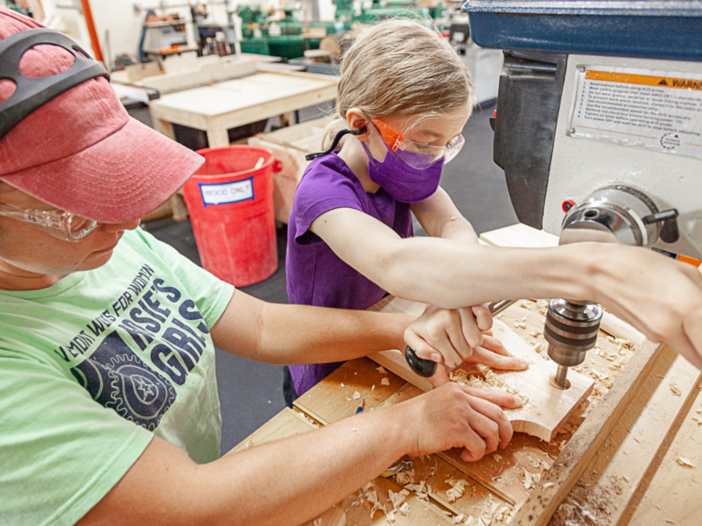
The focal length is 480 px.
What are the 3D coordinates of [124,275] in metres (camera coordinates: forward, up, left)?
(0.97, -0.03, 0.47)

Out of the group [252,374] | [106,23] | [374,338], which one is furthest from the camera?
[106,23]

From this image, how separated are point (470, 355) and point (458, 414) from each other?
0.12 meters

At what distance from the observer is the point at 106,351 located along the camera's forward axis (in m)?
0.84

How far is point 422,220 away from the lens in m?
1.41

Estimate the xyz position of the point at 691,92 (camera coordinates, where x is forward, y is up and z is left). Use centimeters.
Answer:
(56, 19, -38)

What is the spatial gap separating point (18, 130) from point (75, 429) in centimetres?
40

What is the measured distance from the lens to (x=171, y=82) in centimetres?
352

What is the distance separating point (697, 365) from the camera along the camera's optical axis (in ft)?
1.78

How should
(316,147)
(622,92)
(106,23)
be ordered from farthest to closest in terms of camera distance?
(106,23), (316,147), (622,92)

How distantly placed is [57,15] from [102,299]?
6.63m

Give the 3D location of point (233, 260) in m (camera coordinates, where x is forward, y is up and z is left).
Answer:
(2.86, 0.02, 0.72)

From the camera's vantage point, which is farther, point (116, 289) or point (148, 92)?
point (148, 92)

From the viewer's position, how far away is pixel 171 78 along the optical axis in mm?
3506

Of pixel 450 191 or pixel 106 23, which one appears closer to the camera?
pixel 450 191

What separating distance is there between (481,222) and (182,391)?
10.4ft

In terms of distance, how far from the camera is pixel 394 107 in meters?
1.04

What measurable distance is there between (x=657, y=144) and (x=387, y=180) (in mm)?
635

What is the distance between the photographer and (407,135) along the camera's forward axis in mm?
1061

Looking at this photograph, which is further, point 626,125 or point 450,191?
point 450,191

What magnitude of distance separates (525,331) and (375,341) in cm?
39

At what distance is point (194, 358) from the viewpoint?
99 cm

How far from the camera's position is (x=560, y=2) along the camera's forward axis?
22.7 inches
